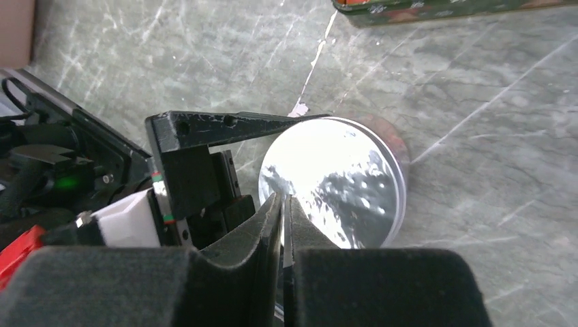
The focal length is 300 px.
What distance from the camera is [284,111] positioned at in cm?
27.7

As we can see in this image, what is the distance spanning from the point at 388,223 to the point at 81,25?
42.3cm

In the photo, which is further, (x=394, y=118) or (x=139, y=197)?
(x=394, y=118)

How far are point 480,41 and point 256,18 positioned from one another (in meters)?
0.18

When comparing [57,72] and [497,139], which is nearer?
[497,139]

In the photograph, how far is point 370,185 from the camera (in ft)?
0.50

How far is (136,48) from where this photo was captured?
0.33m

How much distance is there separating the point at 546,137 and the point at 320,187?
0.555ft

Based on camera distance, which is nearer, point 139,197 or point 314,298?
point 314,298

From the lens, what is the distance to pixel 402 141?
23.9 cm

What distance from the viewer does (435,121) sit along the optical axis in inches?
9.01

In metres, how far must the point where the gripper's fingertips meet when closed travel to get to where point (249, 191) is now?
0.16

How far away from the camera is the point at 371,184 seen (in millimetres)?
151

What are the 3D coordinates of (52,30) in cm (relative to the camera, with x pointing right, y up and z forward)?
(-31.5, 17.1, 38.1)

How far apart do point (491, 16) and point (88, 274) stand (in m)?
0.26

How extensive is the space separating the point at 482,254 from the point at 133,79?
1.291 feet

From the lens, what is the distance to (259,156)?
296 mm

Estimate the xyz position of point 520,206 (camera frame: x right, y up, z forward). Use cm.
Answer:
(16.8, -3.3, 21.8)

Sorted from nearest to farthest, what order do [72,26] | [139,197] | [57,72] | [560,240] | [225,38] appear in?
[139,197] → [560,240] → [225,38] → [72,26] → [57,72]

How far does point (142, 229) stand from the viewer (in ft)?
0.52

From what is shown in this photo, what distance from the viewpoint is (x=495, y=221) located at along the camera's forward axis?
0.23 meters

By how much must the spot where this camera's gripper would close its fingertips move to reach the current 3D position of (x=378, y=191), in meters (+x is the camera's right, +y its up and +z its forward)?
(0.049, 0.004, 0.002)

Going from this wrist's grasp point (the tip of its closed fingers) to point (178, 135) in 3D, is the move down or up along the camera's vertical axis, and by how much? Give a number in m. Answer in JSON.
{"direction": "up", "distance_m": 0.033}

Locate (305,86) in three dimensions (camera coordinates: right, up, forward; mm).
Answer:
(10, 68, 264)

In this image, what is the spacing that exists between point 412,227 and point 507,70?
137 mm

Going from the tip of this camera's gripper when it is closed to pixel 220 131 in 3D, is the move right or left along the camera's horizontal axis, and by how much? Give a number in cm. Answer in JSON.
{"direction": "left", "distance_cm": 4.0}

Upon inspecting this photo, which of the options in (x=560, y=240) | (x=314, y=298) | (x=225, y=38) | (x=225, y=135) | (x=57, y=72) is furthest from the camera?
(x=57, y=72)
